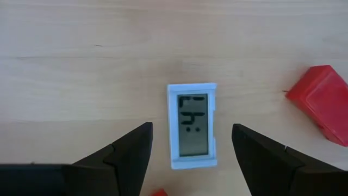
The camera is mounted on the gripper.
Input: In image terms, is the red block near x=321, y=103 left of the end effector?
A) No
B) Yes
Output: A) No
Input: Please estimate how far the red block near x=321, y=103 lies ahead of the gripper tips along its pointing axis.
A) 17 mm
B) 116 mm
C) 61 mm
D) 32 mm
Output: D) 32 mm
